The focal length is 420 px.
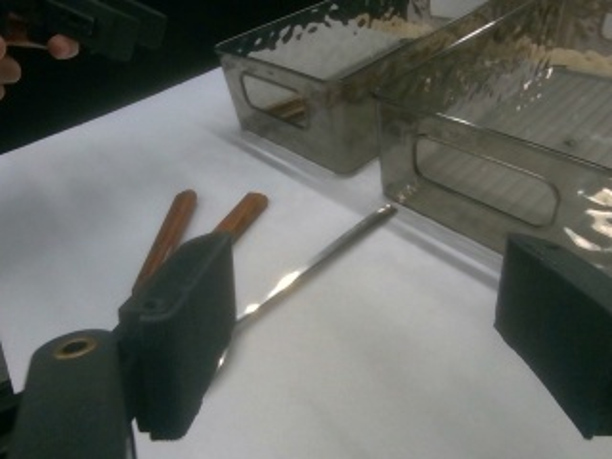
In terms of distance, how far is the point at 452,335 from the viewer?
0.673ft

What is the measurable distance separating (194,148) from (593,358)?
371mm

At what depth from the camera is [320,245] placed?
0.884 feet

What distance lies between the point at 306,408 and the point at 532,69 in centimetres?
36.5

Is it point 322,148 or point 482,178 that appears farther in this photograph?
point 322,148

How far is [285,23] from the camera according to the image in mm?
397

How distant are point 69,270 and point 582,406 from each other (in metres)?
0.307

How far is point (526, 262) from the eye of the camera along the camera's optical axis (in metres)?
0.087

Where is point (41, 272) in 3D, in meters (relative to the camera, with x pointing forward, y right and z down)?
(0.298, -0.184, 0.030)

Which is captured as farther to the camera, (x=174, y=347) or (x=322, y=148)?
(x=322, y=148)

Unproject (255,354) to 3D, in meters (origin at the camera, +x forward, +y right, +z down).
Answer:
(0.218, -0.026, 0.065)

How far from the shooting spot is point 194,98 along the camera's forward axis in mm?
476

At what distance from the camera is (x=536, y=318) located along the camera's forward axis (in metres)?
0.084

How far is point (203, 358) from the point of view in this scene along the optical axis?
0.264 ft

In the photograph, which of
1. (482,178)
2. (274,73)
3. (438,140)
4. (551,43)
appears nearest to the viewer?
(438,140)

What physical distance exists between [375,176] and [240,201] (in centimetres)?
10.4

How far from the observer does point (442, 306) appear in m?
0.218

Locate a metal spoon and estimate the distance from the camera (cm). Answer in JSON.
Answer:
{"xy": [324, 253], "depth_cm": 26.0}
